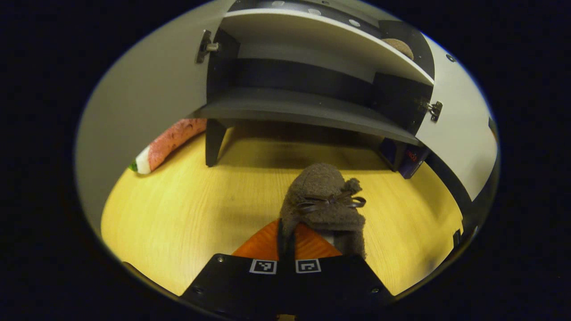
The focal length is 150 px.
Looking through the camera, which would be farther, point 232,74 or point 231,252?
point 232,74

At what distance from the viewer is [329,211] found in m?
0.12

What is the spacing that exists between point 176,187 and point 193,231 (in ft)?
0.31

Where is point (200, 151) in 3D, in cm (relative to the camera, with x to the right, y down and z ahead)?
(-17.8, -3.0, 26.3)

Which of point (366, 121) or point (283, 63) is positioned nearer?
point (366, 121)

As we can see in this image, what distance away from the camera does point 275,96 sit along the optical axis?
0.798 feet

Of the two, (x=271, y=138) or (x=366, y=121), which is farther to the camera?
(x=271, y=138)

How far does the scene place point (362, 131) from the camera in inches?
7.80

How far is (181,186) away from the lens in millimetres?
187

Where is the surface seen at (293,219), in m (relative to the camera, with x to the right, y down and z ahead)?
(0.008, 0.062, 0.131)

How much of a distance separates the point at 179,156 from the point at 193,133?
0.08 metres

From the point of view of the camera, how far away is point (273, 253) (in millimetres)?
83

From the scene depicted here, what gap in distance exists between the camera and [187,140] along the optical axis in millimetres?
286

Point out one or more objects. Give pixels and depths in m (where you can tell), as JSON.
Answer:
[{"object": "wooden floor", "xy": [187, 209], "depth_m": 0.160}, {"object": "brown fuzzy shoe", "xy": [323, 196]}, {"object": "dark blue box", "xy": [410, 158]}, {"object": "shoe cabinet", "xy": [308, 111], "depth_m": 0.188}]

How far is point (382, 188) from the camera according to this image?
0.26 metres

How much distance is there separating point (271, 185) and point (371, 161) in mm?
293

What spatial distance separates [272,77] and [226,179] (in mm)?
373

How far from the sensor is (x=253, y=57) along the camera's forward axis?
0.30m
